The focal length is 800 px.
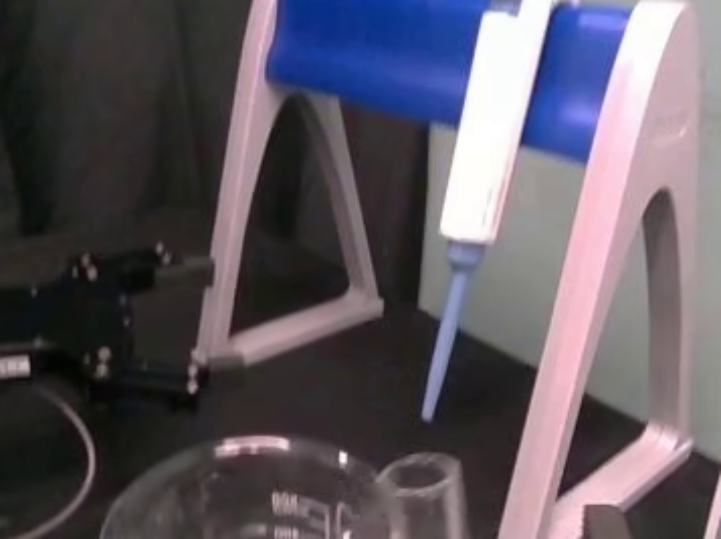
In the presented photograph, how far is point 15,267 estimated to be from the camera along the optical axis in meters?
0.78

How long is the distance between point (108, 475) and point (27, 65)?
0.48 meters

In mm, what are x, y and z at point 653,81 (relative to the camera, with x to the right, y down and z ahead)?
(122, -79, 325)

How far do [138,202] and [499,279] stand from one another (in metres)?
0.46

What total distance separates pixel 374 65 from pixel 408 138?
0.59 meters

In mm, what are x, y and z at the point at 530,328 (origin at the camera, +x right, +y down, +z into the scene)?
(223, 77, 1027)

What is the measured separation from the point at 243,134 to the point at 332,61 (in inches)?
3.49

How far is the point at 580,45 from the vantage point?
357 millimetres

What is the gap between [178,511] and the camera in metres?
0.30

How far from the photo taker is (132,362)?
0.41 metres

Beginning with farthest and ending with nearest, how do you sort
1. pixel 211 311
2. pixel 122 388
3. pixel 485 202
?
pixel 211 311 → pixel 122 388 → pixel 485 202

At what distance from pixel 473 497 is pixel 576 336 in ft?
0.52

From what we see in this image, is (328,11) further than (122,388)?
Yes

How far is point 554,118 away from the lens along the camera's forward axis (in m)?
0.37

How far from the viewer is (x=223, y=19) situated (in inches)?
34.71

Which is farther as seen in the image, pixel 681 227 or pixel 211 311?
pixel 211 311

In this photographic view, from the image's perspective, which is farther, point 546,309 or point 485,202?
point 546,309

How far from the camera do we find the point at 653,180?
13.84 inches

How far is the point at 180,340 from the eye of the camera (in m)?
0.63

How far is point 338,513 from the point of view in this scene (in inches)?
12.20

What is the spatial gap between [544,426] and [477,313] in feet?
2.41

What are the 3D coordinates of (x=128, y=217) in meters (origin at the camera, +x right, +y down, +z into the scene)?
(-0.254, -0.057, 0.900)

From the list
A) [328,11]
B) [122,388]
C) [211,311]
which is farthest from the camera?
[211,311]
